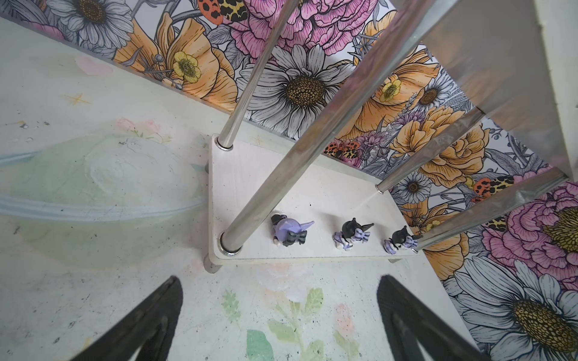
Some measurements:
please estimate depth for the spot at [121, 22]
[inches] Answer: about 15.2in
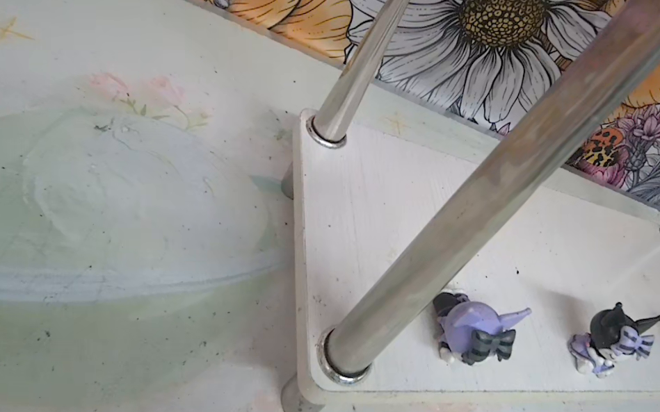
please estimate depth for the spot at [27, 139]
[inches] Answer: about 13.3in
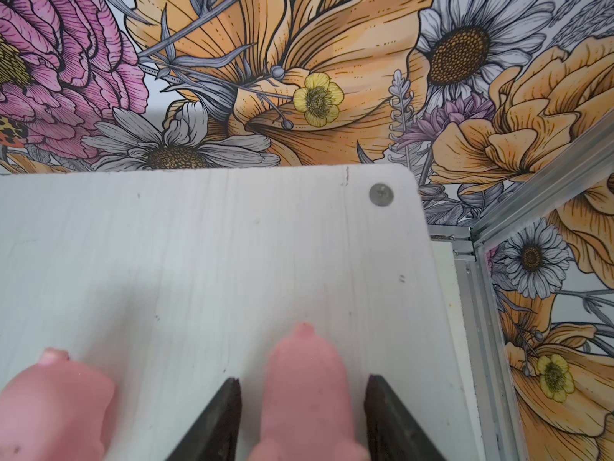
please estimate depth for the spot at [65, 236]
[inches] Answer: about 5.0in
